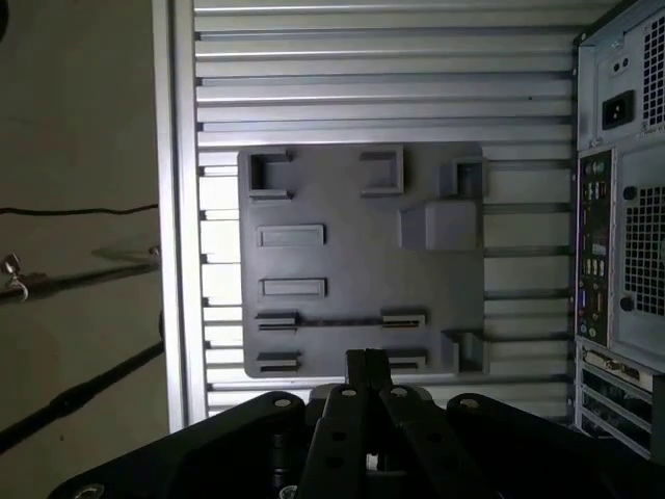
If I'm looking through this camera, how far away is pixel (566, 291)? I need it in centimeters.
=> 37.4 centimeters.
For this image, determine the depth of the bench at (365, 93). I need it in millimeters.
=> 365 millimeters.
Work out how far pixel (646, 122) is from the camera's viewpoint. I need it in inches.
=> 11.7 inches.
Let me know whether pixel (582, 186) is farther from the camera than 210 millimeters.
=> Yes.
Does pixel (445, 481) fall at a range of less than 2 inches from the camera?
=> No.
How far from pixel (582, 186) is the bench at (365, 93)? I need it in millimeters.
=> 207 millimeters.
